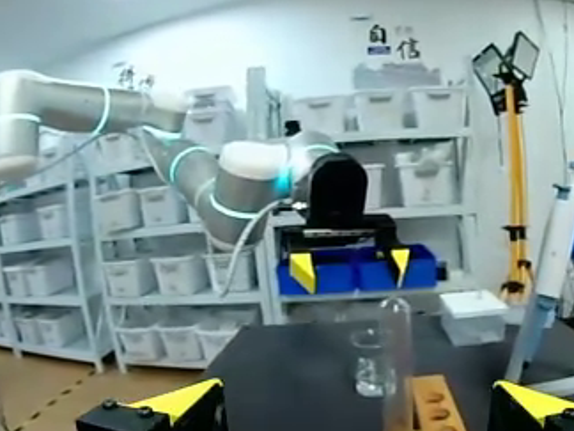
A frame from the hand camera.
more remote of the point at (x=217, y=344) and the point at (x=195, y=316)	the point at (x=195, y=316)
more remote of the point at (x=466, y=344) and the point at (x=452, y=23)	the point at (x=452, y=23)
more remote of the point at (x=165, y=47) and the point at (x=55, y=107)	the point at (x=165, y=47)
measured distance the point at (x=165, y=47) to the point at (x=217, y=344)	7 feet
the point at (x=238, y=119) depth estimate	8 feet
